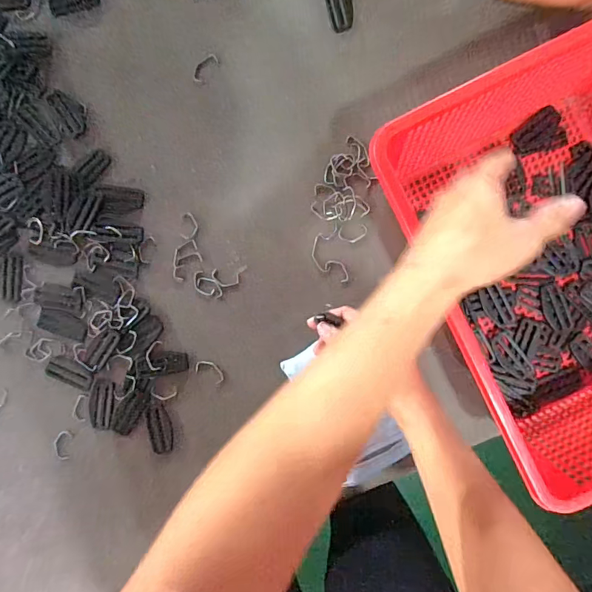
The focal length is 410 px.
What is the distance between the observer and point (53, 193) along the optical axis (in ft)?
1.569

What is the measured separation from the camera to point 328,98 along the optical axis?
0.475 metres

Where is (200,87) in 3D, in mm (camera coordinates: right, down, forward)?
(-114, -248, 483)

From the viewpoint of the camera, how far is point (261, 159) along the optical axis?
1.585 feet

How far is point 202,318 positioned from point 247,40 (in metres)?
0.336

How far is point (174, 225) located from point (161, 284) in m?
0.072

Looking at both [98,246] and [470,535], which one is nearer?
[470,535]

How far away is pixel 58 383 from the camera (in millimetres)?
487

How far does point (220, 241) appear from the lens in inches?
19.05

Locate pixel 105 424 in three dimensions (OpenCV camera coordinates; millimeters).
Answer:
(-228, 154, 486)

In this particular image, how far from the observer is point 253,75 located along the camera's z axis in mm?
482

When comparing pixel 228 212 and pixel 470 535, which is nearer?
pixel 470 535

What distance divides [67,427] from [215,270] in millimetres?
259

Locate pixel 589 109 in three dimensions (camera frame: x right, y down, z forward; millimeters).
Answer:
(327, -208, 451)

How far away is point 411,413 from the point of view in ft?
1.035

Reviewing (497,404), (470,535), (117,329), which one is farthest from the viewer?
(117,329)

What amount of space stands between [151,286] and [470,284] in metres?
0.377

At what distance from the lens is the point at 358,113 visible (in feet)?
1.562

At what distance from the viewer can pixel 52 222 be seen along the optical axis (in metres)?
0.481

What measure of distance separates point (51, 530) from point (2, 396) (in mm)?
173

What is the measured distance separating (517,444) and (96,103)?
585 mm

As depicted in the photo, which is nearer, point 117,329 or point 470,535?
point 470,535

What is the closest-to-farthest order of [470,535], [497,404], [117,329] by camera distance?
[470,535] → [497,404] → [117,329]
